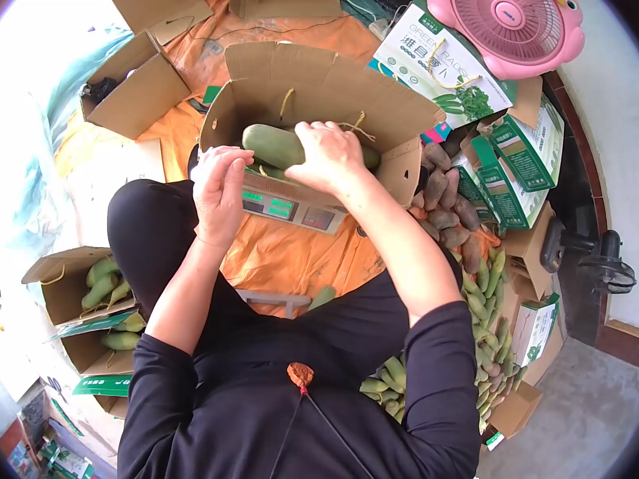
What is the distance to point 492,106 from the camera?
0.47 meters

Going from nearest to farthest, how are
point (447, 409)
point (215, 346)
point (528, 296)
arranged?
point (447, 409), point (215, 346), point (528, 296)

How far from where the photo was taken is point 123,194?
0.25m

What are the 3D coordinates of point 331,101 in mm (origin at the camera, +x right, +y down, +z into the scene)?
(24, -255, 403)

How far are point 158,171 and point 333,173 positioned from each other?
635 millimetres

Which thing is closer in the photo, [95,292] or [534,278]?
[95,292]

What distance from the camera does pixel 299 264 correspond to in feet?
2.42

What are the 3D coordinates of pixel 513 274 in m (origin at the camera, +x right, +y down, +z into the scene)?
(0.974, 0.176, 0.934)

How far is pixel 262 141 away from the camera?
32.6cm

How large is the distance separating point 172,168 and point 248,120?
1.059 ft

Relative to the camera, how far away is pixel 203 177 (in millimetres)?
253

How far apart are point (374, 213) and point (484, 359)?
1.12 m

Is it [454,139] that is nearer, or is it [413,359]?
[413,359]

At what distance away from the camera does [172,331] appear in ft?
0.85

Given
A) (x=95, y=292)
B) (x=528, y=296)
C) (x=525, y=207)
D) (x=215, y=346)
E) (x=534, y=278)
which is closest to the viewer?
(x=215, y=346)

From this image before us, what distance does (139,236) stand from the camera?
0.26 metres

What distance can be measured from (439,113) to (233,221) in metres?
0.34

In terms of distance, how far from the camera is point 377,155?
1.799 feet

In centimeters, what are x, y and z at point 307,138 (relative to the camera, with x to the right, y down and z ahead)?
(-1.5, -13.3, 30.3)

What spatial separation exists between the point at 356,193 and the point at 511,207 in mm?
707

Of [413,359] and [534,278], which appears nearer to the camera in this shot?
[413,359]

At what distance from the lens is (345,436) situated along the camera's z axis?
182mm

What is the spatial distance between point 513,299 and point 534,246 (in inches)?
15.97
